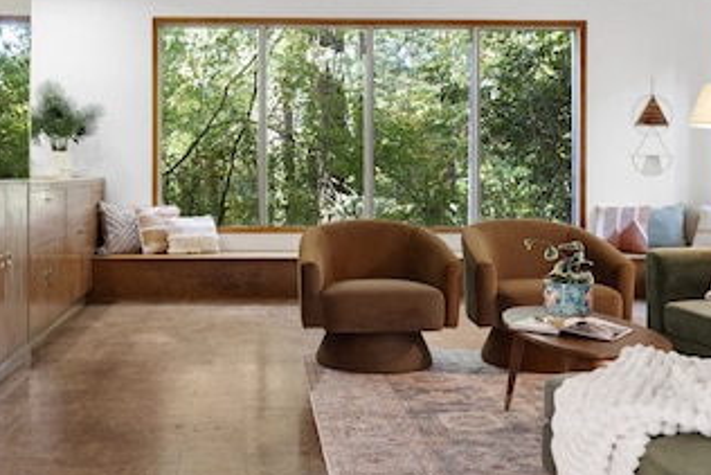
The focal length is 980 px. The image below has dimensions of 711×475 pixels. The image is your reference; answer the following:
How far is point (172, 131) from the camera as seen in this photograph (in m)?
8.26

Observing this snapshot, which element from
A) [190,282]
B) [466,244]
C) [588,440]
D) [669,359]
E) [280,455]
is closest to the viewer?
[588,440]

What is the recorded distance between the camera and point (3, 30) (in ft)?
14.6

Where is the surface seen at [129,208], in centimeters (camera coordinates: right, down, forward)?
(-188, -24, 802)

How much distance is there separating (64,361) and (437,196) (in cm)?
417

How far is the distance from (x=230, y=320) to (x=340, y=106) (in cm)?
253

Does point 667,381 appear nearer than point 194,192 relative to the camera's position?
Yes

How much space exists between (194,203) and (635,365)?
588cm

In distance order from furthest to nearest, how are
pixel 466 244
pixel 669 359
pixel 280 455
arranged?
pixel 466 244
pixel 280 455
pixel 669 359

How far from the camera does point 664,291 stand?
16.2ft

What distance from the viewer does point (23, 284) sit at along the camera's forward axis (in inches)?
202

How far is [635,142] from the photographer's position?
8.69 meters

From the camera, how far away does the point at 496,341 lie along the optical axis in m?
5.33

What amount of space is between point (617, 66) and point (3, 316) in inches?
232

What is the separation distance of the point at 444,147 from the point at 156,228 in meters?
2.61

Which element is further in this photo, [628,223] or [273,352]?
[628,223]

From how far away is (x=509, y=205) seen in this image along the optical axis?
8.73 metres

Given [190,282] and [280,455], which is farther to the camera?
[190,282]

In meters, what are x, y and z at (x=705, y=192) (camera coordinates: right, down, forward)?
(2.93, -0.39, 8.57)

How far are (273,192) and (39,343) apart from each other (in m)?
3.11

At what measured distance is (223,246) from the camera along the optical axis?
27.2 feet

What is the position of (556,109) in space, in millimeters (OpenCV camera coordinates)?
(1755, -1133, 8740)

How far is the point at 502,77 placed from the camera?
8.66m
